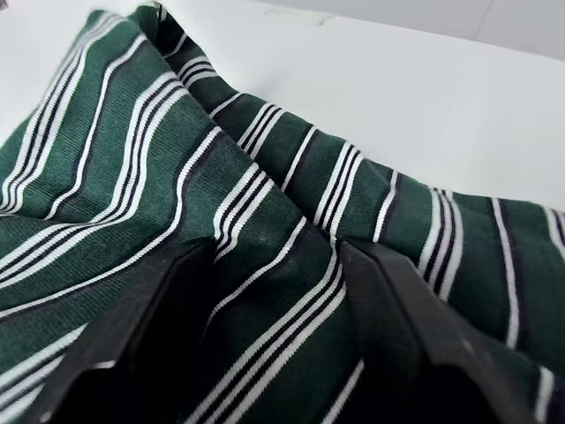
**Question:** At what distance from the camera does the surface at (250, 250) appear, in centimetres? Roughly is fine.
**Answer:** 9 cm.

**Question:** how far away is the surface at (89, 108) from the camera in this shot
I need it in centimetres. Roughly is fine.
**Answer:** 11 cm.

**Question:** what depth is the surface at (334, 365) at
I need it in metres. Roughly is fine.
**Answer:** 0.08 m.

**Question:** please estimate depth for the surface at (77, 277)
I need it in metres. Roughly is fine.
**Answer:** 0.09 m.

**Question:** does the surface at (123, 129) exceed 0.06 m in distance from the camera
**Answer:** Yes.

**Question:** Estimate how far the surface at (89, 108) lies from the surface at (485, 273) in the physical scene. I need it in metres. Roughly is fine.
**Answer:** 0.15 m.

